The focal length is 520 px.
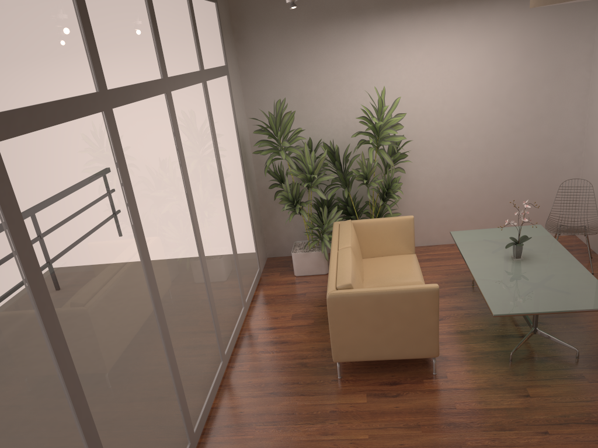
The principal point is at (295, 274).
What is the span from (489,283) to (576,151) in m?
2.87

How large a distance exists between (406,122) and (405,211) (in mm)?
1104

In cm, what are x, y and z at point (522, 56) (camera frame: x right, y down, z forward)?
(253, -243, 574)

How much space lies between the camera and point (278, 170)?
6012 mm

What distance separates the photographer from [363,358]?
4219 millimetres

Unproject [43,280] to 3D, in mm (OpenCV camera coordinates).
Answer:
(-1032, 28, 2113)

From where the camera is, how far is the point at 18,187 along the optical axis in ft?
6.61

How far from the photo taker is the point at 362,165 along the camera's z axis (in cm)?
561

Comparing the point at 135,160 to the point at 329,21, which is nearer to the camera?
the point at 135,160

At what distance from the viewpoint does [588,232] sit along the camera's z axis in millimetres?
5375

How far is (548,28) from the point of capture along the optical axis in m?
5.60

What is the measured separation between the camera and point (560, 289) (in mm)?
4132

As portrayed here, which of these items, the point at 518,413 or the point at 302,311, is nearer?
the point at 518,413

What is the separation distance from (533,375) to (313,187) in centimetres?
298

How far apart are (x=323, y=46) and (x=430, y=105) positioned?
1425 mm

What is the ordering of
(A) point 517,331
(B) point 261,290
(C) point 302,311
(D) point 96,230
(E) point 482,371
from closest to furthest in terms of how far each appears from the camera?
(D) point 96,230 < (E) point 482,371 < (A) point 517,331 < (C) point 302,311 < (B) point 261,290

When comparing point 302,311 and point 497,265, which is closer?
point 497,265

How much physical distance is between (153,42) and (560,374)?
3881 mm

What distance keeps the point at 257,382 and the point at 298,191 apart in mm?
2440

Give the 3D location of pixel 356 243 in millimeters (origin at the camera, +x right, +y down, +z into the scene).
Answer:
(602, -299, 5061)

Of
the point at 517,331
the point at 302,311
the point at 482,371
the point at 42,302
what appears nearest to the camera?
the point at 42,302

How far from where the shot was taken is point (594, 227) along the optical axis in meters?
5.96

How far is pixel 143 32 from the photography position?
3.33m
